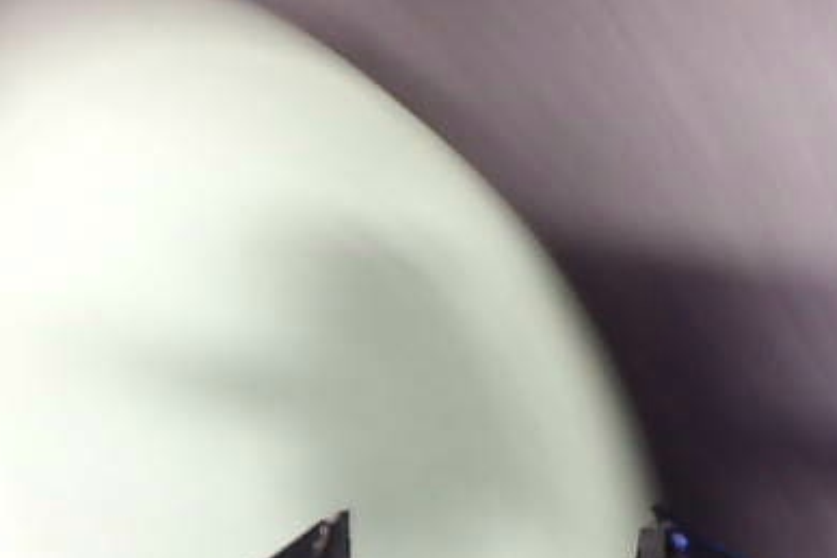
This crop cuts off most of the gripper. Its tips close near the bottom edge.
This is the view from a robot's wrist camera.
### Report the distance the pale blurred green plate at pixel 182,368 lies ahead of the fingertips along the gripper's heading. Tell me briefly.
9.1 cm ahead.

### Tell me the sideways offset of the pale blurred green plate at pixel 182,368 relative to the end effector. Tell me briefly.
I'd say 7.1 cm left.

